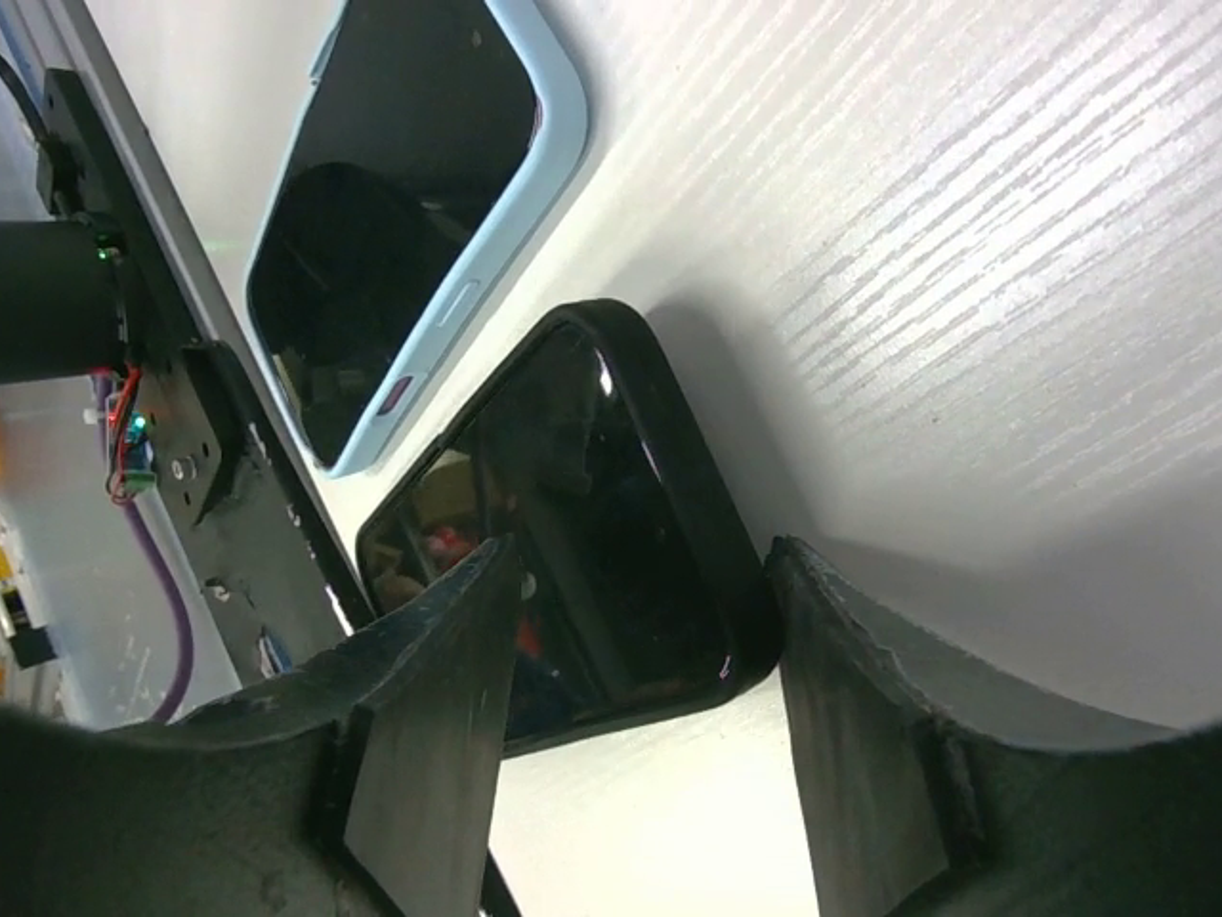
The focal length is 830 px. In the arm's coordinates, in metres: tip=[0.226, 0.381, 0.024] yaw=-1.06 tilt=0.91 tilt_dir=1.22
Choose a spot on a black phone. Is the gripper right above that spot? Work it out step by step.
Black phone: at (611, 516)
Where the gripper would land: (651, 552)
Offset right in the picture ≈ -0.011 m
Offset up in the picture ≈ 0.004 m
Picture right, in the arm's axes = (cos(yaw), sin(yaw)) = (cos(-1.06), sin(-1.06)) = (0.489, -0.872)
Picture up, in the arm's axes = (-sin(yaw), cos(yaw)) = (0.872, 0.489)
Move = offset right × picture right + offset up × picture up = -0.011 × (0.489, -0.872) + 0.004 × (0.872, 0.489) = (-0.002, 0.012) m
New position = tip + move = (0.226, 0.381) + (-0.002, 0.012) = (0.224, 0.393) m
Distance to move = √((-0.002)² + 0.012²) = 0.012 m
Lined up (within 0.02 m)? 0.012 < 0.02, so yes
